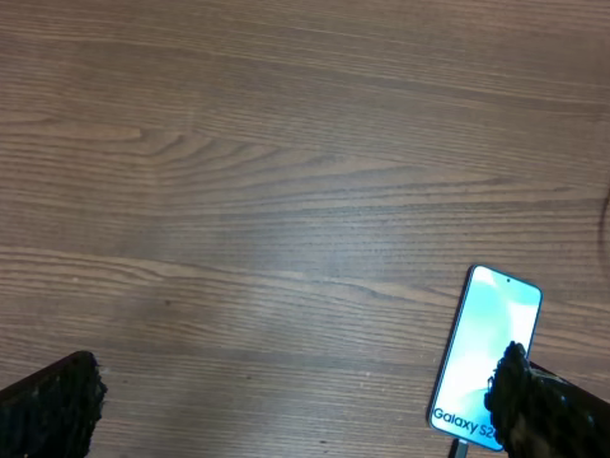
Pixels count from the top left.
[INFO] the spot at pixel 287,98 distance from lens: 41.9 centimetres
[INFO] depth at the spot at pixel 298,277: 38.8 centimetres
[INFO] the spot at pixel 189,316 depth: 37.0 centimetres
[INFO] the spot at pixel 130,103 distance to camera: 39.9 centimetres
